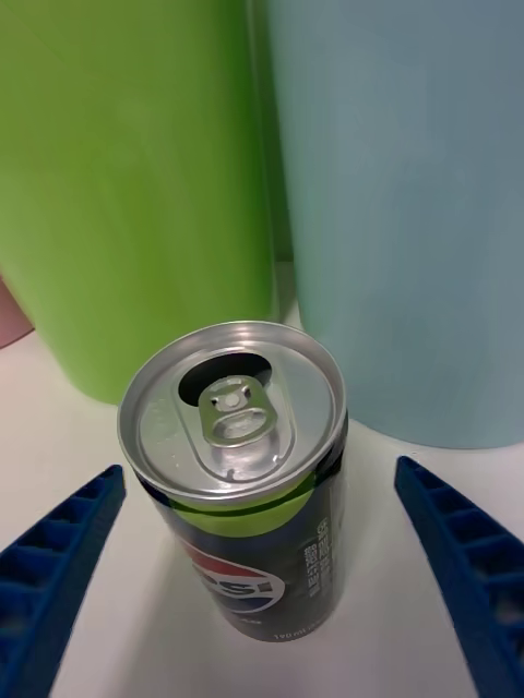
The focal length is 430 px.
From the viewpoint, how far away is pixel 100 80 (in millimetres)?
140

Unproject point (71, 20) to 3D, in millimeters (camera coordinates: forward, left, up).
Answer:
(128, 56, 100)

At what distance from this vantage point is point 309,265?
182 millimetres

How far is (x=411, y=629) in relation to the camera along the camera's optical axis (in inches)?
5.73

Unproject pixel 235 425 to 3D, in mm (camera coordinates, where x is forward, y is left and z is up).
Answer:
(92, 5, -16)

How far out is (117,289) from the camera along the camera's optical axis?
19.3cm

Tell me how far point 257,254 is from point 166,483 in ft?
0.528

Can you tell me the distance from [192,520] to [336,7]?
0.128 metres

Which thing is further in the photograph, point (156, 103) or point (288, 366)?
point (156, 103)

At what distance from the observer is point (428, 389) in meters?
0.177

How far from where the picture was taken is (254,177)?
0.659 feet

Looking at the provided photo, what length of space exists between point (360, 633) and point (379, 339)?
107mm

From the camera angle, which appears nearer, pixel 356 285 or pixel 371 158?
pixel 371 158

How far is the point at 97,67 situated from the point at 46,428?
0.601ft

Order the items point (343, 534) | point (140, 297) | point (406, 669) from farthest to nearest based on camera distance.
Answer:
point (140, 297)
point (343, 534)
point (406, 669)

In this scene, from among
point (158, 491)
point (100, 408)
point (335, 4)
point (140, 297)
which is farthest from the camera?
point (100, 408)

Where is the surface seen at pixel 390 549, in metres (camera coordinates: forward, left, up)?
(0.166, -0.052, -0.077)

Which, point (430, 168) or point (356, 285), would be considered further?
point (356, 285)

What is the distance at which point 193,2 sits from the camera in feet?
0.463

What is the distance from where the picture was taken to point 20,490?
0.693ft

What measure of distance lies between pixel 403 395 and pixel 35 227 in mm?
168

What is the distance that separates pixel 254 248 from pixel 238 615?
0.163 meters

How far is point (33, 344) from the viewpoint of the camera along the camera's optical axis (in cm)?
30.3
